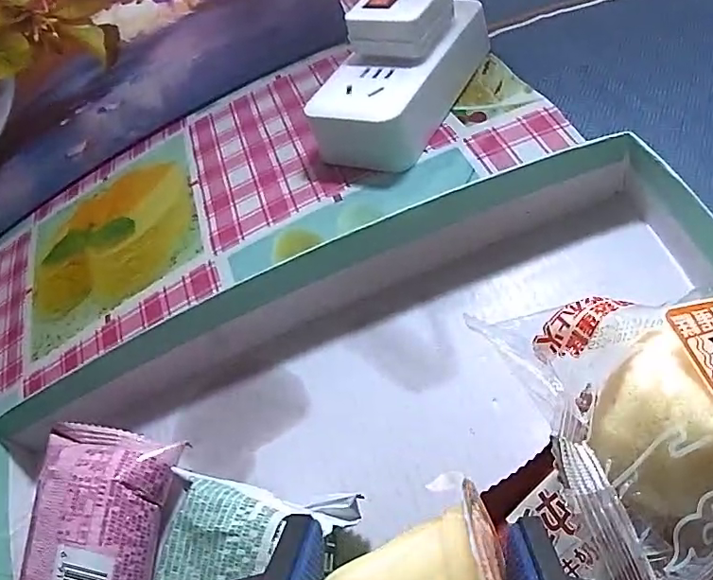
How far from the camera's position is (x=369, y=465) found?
0.603 ft

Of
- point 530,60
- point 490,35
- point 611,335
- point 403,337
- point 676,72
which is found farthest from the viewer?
point 490,35

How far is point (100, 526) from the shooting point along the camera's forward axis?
16.5cm

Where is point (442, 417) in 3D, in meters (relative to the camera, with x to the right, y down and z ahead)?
(0.028, 0.042, 0.186)

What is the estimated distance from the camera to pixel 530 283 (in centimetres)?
20.4

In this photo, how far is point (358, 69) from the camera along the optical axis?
263mm

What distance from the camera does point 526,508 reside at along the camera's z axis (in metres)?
0.136

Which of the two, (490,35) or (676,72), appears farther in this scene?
(490,35)

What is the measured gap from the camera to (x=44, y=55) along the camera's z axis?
0.984 ft

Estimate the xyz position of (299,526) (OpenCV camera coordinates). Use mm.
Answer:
(-12, 47, 110)

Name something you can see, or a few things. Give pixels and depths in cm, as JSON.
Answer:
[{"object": "wrapped bun", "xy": [691, 421], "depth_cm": 10.4}, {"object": "power strip", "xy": [398, 90], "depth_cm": 24.5}, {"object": "teal tray", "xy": [304, 289], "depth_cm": 21.3}]

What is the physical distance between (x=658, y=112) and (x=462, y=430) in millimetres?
179

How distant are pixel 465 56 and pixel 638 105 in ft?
0.290

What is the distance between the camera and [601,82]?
26.0 centimetres

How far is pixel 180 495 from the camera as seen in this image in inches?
6.66

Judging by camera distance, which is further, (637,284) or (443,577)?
(637,284)

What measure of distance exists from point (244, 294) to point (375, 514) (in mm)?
90

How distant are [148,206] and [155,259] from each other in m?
0.044
